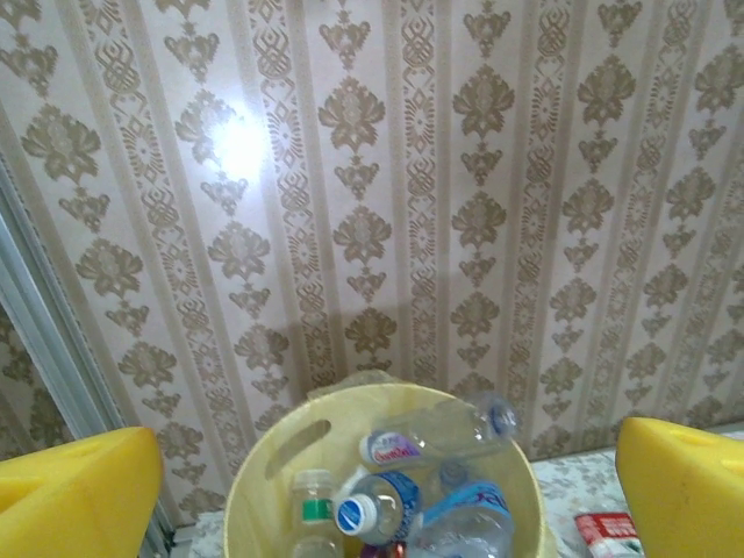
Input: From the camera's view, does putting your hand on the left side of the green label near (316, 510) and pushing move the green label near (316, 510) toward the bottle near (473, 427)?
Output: Yes.
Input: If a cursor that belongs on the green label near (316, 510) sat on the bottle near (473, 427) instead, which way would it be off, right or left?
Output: Right.
